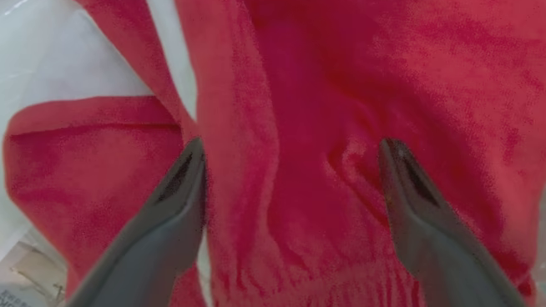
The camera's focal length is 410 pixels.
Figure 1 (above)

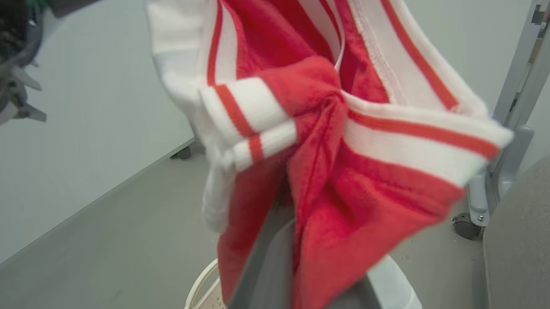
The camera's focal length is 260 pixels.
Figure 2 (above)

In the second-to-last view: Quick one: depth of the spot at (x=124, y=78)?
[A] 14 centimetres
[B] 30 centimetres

[A] 14 centimetres

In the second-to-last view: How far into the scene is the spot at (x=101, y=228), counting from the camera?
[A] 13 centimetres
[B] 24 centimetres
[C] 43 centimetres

[A] 13 centimetres

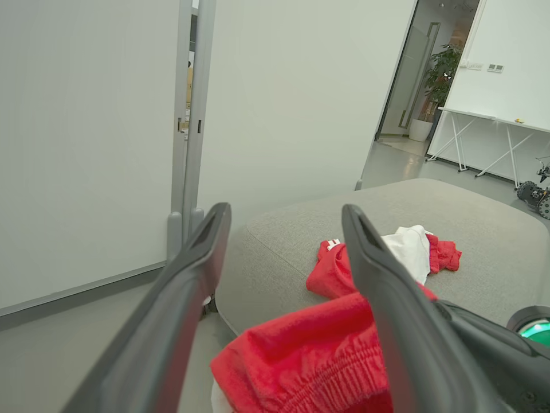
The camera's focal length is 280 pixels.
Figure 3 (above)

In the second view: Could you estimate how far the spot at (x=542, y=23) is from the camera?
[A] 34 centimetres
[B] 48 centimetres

[B] 48 centimetres

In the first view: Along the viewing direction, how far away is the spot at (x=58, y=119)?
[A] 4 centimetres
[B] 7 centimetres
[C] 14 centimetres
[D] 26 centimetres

[C] 14 centimetres

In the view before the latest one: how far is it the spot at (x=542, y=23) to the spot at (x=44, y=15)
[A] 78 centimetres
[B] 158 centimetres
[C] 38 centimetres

[A] 78 centimetres

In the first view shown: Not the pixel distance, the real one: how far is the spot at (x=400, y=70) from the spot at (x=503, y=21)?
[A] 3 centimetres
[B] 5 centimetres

[A] 3 centimetres

